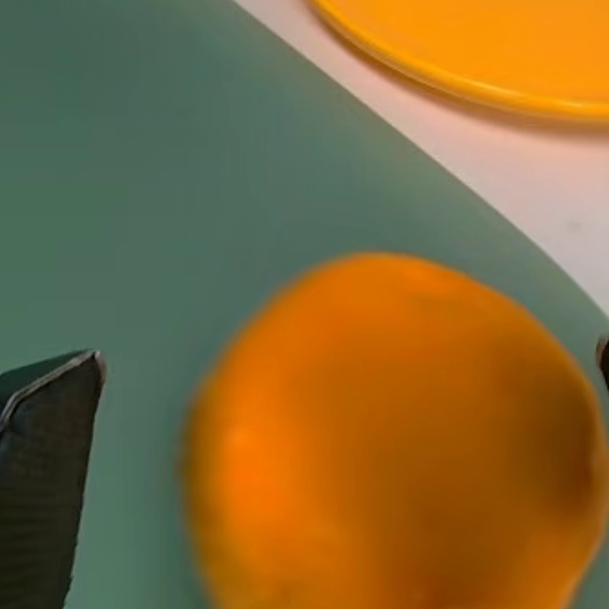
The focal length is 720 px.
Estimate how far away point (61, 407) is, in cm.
8.4
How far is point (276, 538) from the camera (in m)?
0.103
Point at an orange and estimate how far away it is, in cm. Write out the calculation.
Location: (398, 473)
Edge pixels: (203, 387), (579, 584)
Apparent size = √((579 − 203)² + (584 − 387)²) = 424 px
Physical size ≈ 6.4 cm
Depth = focal length × physical size / apparent size = 720 × 6.4 / 424 = 10.9 cm
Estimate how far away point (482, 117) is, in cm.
22.6
